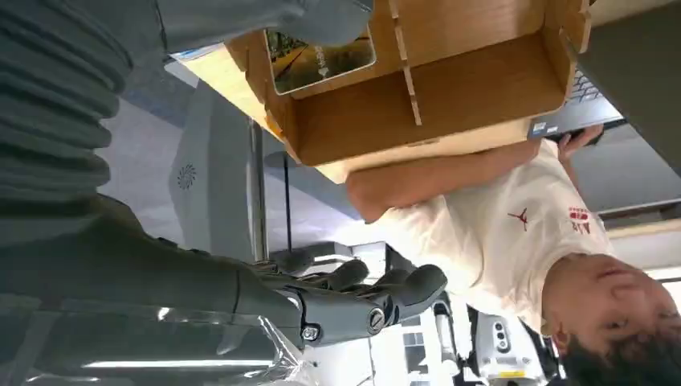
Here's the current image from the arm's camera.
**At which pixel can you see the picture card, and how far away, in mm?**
x=321, y=57, 180mm

